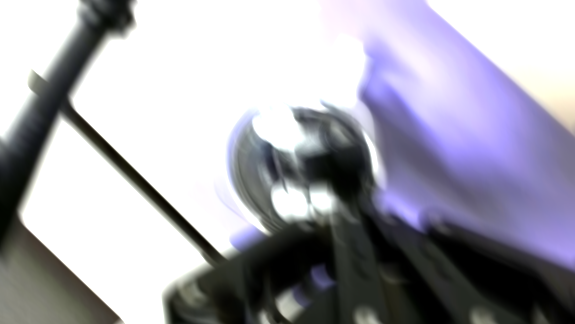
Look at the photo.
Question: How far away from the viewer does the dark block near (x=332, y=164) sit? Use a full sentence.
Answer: The distance from the camera to the dark block near (x=332, y=164) is 18.0 cm.

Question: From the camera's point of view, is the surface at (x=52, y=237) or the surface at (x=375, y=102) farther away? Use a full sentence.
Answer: Comparing the surface at (x=52, y=237) and the surface at (x=375, y=102), the more distant object is the surface at (x=52, y=237).

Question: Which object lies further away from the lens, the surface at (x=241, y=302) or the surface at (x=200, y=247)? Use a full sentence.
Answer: From the camera's viewpoint, the farther of the surface at (x=241, y=302) and the surface at (x=200, y=247) is the surface at (x=200, y=247).

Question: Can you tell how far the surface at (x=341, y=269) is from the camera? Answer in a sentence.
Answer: The camera's distance to the surface at (x=341, y=269) comes out to 8.9 cm.

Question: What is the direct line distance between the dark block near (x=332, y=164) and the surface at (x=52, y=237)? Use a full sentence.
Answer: The Euclidean distance from the dark block near (x=332, y=164) to the surface at (x=52, y=237) measures 37.9 cm.

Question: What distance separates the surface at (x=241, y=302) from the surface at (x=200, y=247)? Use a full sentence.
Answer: The direct distance between the surface at (x=241, y=302) and the surface at (x=200, y=247) works out to 28.1 cm.

